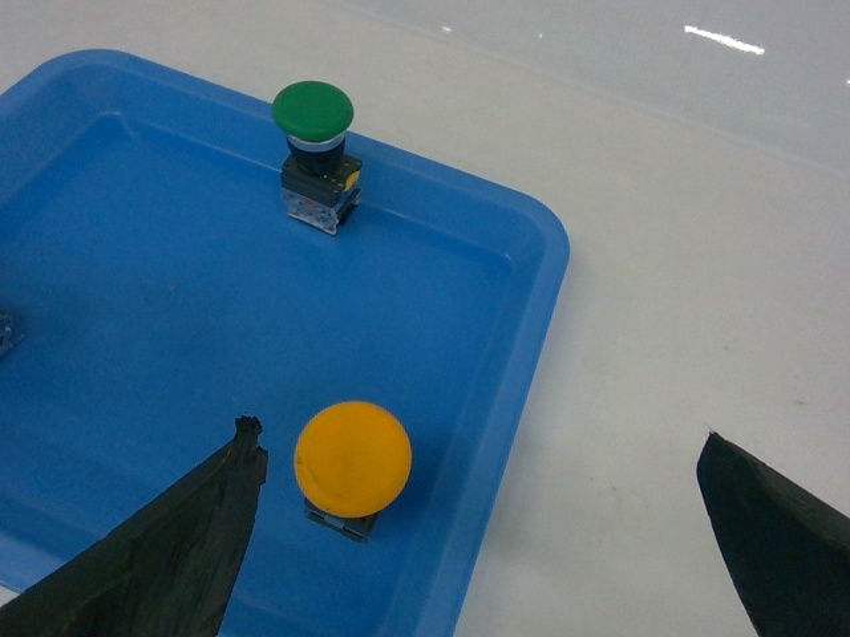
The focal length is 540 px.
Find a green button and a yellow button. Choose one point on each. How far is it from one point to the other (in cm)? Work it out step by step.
Green button: pixel (314, 112), depth: about 24.7 cm
Yellow button: pixel (352, 458), depth: about 17.3 cm
Difference in the image plane: about 14.6 cm
Depth difference = 24.7 - 17.3 = 7.4 cm
Distance = sqrt(difference in the image plane^2 + depth difference^2) = sqrt(14.6^2 + 7.4^2) = 16.4 cm
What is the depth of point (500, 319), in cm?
29.0
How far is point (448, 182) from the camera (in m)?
0.30
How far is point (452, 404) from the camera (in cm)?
26.6
